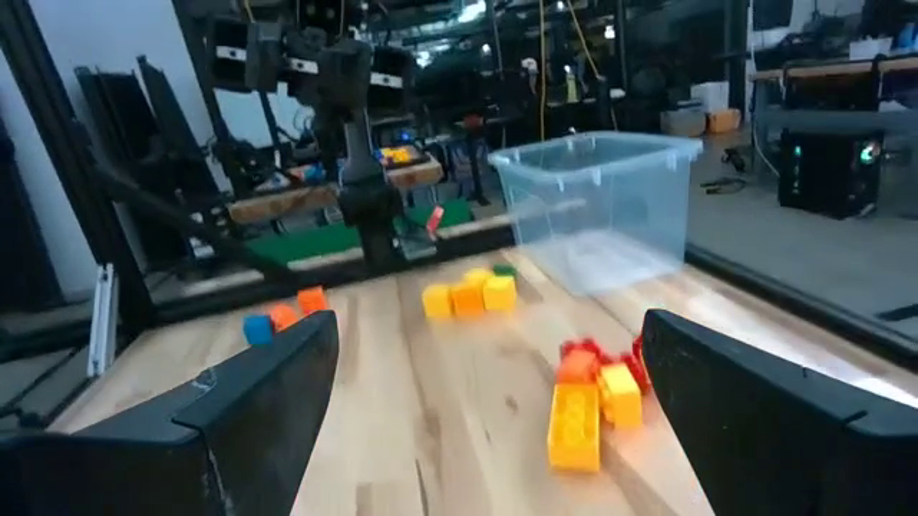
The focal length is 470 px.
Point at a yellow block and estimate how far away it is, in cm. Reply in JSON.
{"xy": [620, 392], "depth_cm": 32.4}
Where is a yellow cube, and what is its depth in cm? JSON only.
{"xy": [498, 291], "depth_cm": 53.7}
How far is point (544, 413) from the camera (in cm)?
36.4
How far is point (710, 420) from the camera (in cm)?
8.4
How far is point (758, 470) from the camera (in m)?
0.073
